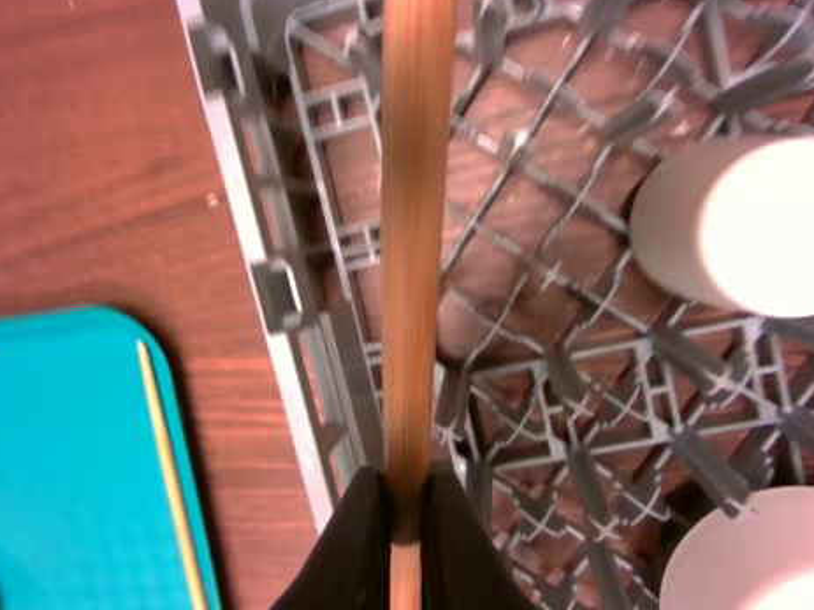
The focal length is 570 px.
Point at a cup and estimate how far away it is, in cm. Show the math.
Position in the image: (765, 211)
Opposite edges: (765, 315), (770, 135)
Apparent size = sqrt((770 - 765)^2 + (315 - 135)^2) = 180 px
True size: about 5.6 cm
Depth = focal length * true size / apparent size = 570 * 5.6 / 180 = 17.7 cm
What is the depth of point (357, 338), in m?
0.295
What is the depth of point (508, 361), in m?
0.304
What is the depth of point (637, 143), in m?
0.280
